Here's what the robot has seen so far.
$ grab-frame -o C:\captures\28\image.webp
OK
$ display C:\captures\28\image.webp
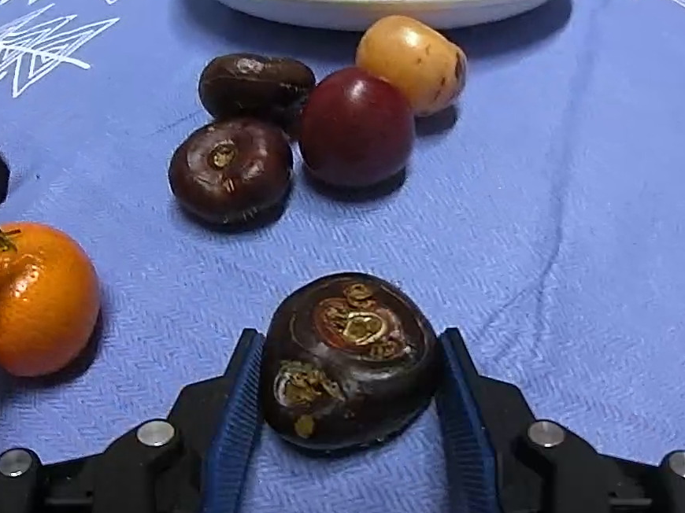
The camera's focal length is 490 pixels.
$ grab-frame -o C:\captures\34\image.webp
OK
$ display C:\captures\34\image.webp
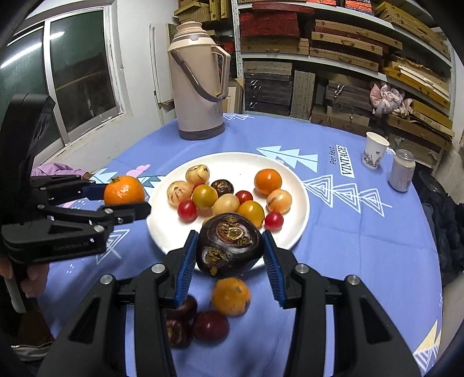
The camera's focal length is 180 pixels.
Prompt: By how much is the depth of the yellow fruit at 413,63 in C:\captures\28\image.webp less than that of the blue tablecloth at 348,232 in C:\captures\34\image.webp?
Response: 75 mm

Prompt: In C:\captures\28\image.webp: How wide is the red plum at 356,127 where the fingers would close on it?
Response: 37 mm

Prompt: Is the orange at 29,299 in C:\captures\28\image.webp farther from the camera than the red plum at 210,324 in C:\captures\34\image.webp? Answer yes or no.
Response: no

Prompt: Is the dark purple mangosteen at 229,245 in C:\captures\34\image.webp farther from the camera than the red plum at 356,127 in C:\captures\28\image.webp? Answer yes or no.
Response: no

